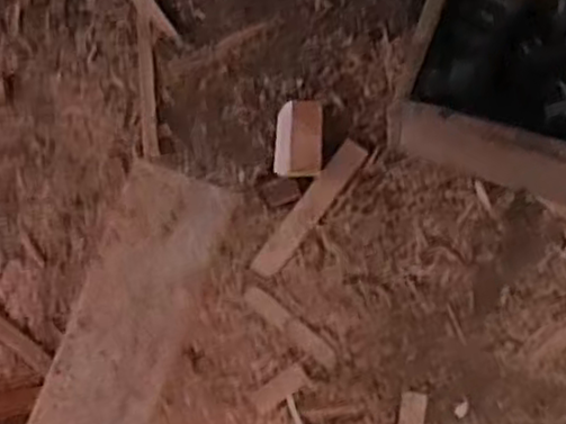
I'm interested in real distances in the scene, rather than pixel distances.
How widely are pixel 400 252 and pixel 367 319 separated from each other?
10.4cm

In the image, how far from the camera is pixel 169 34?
4.089 ft

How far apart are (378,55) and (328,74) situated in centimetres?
7.8

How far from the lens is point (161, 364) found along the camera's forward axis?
402mm

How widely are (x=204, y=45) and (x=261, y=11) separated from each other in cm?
10.0

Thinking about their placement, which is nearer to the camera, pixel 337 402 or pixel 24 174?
pixel 337 402

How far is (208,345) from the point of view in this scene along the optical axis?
3.687 feet

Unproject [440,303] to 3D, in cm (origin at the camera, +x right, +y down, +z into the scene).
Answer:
(21.6, 12.5, 113.4)

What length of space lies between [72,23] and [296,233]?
469mm

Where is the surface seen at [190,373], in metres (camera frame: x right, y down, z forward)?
(-0.123, 0.216, 1.114)

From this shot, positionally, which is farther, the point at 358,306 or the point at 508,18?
the point at 358,306

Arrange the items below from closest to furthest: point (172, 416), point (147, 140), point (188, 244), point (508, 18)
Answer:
point (188, 244), point (508, 18), point (172, 416), point (147, 140)

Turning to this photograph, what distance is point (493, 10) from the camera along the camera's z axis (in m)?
0.995

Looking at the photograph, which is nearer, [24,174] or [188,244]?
[188,244]

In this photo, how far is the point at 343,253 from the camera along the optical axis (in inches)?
44.95

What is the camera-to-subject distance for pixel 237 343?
1125 millimetres

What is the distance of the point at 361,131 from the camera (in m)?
1.181

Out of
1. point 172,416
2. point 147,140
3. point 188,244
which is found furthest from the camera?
point 147,140

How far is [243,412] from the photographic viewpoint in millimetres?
1108

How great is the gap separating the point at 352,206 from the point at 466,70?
246mm

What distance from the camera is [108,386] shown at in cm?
40.1

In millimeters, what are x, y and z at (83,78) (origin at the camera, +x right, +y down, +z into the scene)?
(-294, -198, 1239)

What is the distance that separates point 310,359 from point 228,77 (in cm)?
42.5
